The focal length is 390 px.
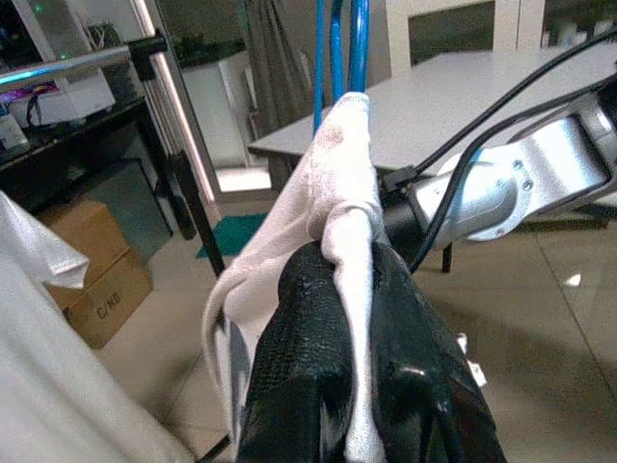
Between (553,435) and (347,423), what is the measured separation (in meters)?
1.032

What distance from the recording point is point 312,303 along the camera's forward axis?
0.066 m

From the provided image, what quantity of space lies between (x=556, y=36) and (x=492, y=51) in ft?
1.080

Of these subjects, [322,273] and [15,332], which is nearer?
[322,273]

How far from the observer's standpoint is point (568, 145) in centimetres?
23.9

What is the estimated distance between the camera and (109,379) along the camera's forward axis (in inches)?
28.23

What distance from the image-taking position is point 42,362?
0.602 m

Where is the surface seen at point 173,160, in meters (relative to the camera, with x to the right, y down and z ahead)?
(-0.236, -0.124, 0.674)

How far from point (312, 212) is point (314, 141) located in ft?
0.081

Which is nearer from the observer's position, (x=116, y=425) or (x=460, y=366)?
(x=460, y=366)

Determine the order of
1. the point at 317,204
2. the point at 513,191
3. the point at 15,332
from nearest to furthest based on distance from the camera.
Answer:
1. the point at 317,204
2. the point at 513,191
3. the point at 15,332

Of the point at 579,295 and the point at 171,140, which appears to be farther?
the point at 579,295

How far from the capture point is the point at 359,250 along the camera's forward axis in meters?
0.073

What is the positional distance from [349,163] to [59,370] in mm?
717

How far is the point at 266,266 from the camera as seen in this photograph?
0.131 metres

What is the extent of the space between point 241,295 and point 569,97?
24.2 centimetres

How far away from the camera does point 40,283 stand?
620mm

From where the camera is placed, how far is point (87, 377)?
2.197 feet

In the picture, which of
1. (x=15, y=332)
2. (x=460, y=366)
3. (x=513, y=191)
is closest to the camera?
(x=460, y=366)

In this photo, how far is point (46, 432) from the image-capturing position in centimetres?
57.9

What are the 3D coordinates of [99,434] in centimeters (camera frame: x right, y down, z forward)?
(-36.4, 35.0, 67.7)

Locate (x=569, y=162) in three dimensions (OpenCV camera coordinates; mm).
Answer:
(159, -43, 238)

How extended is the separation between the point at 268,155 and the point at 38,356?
1.595 feet
